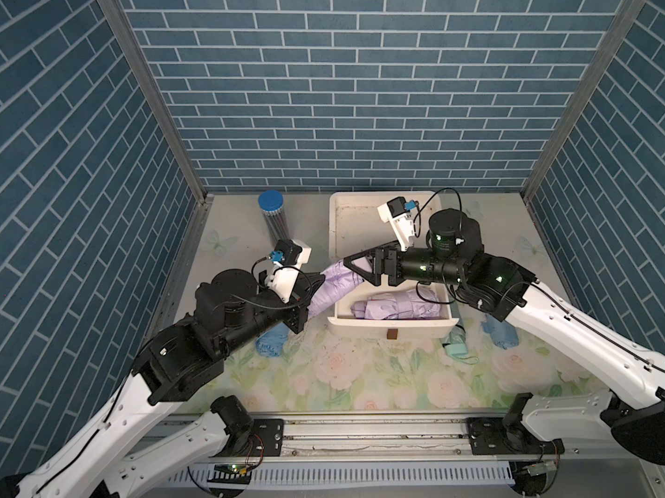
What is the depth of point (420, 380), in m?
0.839
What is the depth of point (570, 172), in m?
1.045
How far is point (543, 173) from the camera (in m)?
1.187
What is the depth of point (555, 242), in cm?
112.8
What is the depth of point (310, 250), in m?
0.524
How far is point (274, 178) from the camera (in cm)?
121.7
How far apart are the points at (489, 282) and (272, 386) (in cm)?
59.9
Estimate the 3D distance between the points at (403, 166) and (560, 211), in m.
0.521
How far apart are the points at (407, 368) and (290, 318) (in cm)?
44.7
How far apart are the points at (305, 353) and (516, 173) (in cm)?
92.6
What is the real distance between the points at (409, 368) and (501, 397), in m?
0.223
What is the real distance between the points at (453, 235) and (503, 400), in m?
0.557
